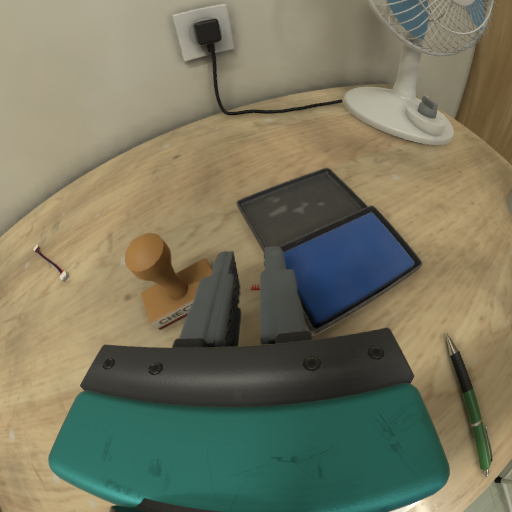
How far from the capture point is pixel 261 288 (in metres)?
0.110

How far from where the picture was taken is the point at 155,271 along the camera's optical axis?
130 mm

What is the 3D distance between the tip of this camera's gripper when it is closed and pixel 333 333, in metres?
0.077

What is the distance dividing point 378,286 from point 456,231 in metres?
0.134

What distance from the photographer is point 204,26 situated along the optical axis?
22.5cm

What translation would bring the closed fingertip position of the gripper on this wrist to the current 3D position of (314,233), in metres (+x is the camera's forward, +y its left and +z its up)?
(0.041, -0.051, 0.026)

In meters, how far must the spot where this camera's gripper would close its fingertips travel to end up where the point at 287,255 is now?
0.044

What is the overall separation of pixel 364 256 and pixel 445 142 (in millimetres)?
293

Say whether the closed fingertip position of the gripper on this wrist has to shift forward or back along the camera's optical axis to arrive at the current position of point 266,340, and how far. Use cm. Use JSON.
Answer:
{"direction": "back", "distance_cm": 7.2}

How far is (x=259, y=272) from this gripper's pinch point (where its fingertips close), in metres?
0.045

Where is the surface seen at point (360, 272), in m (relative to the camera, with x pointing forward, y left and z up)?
(0.172, -0.079, -0.012)

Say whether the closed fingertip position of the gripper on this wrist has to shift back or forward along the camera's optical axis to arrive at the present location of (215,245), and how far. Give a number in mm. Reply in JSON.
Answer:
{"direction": "forward", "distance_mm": 64}

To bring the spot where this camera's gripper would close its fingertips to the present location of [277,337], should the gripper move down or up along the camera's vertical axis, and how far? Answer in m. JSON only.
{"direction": "down", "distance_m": 0.020}

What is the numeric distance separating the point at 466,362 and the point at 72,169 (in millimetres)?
587

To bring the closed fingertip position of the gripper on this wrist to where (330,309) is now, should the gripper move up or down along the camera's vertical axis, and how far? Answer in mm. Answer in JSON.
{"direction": "down", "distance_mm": 29}

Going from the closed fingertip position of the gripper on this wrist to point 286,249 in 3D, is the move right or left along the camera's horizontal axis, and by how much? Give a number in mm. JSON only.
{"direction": "right", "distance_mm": 27}

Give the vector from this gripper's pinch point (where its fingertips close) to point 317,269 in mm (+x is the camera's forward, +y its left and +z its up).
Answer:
(24, -49, -2)

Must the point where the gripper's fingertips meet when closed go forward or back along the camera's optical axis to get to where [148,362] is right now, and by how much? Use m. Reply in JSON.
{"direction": "back", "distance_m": 0.091}

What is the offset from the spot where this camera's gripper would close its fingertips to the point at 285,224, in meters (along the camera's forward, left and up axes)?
(0.064, -0.029, 0.036)

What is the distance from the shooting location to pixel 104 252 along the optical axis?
23.1 cm
